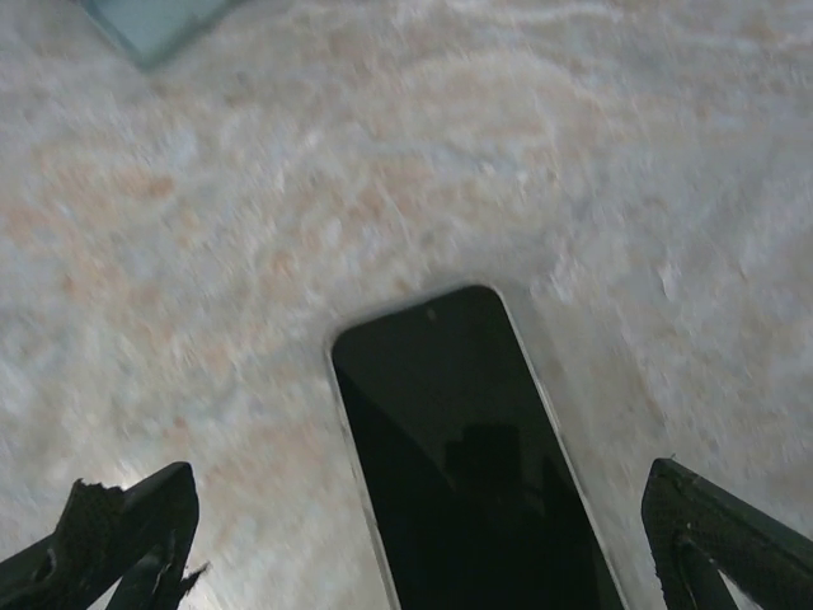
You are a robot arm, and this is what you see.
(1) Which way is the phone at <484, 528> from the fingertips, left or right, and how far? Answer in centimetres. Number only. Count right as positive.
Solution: 2.2
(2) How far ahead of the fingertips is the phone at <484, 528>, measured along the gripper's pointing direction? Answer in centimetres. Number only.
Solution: 4.8
